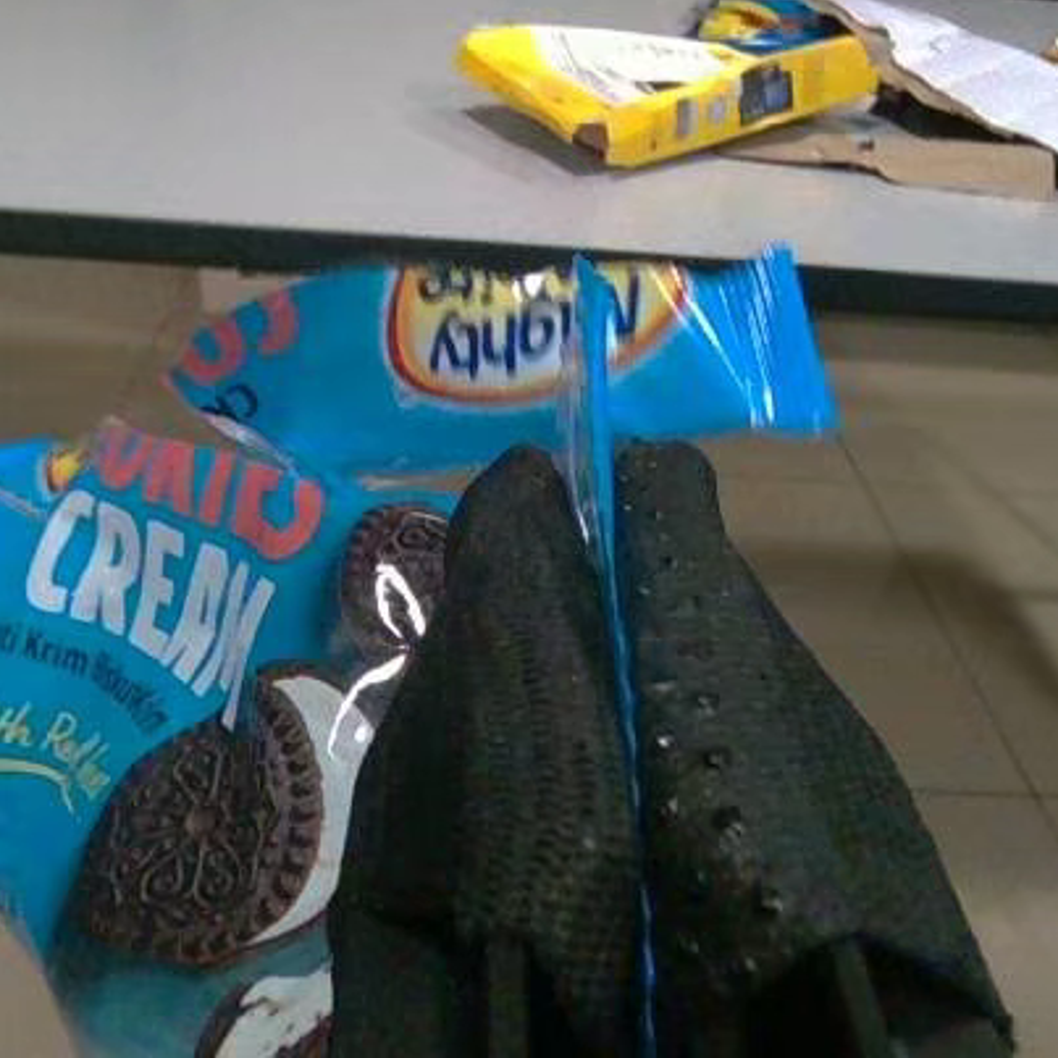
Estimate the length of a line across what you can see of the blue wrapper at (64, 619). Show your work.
Actual size ≈ 6.4 cm
Edges: (0, 910), (109, 420)
Size in the image = √((109 − 0)² + (910 − 420)²) = 502 px
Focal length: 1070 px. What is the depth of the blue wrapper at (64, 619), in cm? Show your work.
Distance from the camera = focal length × actual size / size in the image = 1070 × 6.4 / 502 = 13.6 cm
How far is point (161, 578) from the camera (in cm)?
13.9
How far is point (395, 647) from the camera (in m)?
0.124
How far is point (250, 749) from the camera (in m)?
0.121
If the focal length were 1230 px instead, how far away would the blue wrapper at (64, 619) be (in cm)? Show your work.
Distance from the camera = focal length × actual size / size in the image = 1230 × 6.4 / 502 = 15.7 cm
